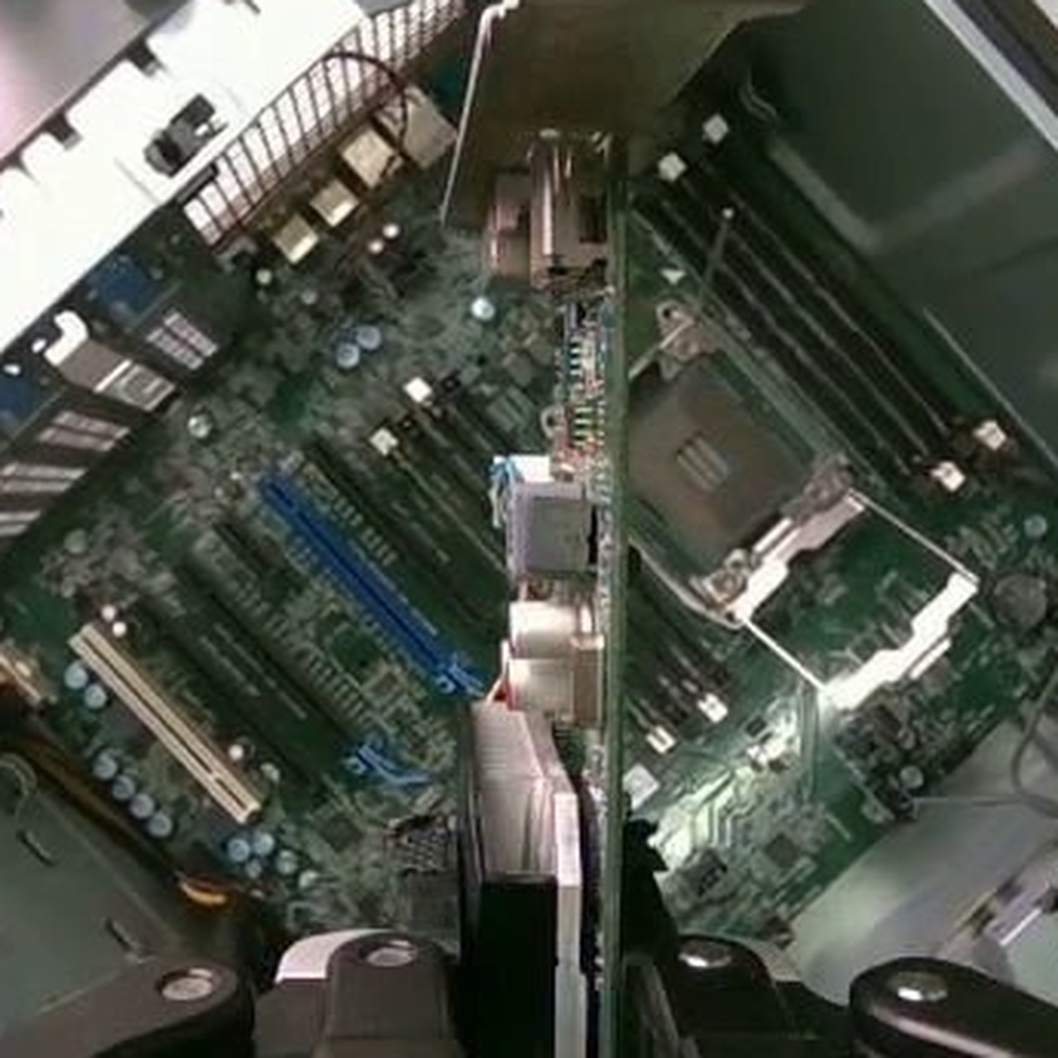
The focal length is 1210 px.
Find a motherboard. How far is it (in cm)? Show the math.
Location: (256, 621)
Opposite edges: (175, 861), (828, 227)
Span in the image = √((828 − 175)² + (861 − 227)²) = 910 px
True span ≈ 32.1 cm
Distance = focal length × true span / span in the image = 1210 × 32.1 / 910 = 42.7 cm
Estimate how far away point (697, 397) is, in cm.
42.5
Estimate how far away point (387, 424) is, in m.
0.414
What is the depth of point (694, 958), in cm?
11.1
